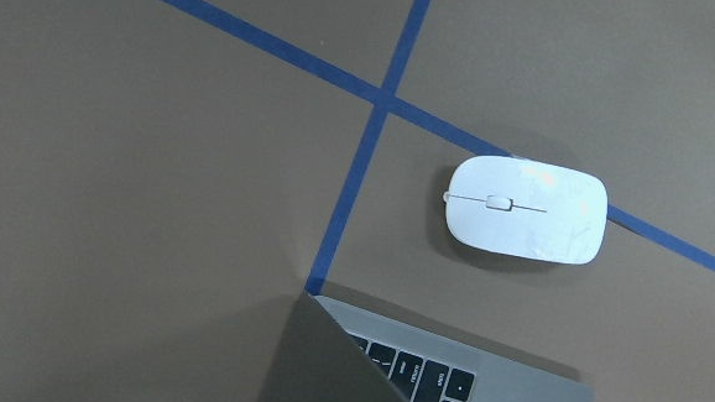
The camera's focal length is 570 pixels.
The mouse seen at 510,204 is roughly 5.6 centimeters across.
